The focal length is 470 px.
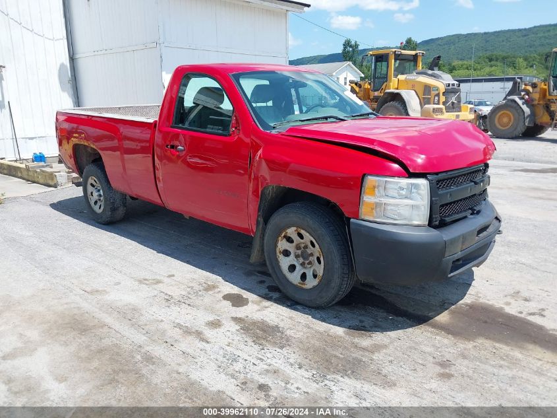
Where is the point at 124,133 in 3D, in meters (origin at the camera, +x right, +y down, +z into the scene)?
(-1.79, -0.88, 5.46)

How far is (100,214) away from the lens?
636cm

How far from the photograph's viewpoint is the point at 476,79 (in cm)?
4309

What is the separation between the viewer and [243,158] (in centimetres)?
412

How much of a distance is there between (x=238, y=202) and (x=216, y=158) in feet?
1.51

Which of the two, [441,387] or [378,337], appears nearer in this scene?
[441,387]

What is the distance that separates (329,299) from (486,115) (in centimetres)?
1761

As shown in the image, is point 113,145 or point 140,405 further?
point 113,145

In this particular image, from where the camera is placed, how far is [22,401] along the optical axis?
282cm

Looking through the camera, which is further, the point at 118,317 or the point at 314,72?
the point at 314,72

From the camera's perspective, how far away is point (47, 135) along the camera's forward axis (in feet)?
40.4

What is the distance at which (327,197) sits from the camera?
11.5 ft

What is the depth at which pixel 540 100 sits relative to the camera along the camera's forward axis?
53.6 ft

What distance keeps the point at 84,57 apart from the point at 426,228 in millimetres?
12087

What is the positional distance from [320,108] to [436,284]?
6.70ft

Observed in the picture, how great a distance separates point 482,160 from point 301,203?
1530 millimetres

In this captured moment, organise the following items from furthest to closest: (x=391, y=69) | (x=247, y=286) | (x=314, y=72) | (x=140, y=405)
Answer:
(x=391, y=69), (x=314, y=72), (x=247, y=286), (x=140, y=405)

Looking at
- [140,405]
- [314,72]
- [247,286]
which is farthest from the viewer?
[314,72]

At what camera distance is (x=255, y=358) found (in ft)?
10.6

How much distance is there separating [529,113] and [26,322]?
17.0 metres

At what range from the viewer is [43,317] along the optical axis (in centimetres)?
384

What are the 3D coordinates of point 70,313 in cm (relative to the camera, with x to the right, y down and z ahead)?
(-173, 87, 389)

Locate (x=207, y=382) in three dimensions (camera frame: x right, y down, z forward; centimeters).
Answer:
(-45, 110, 298)
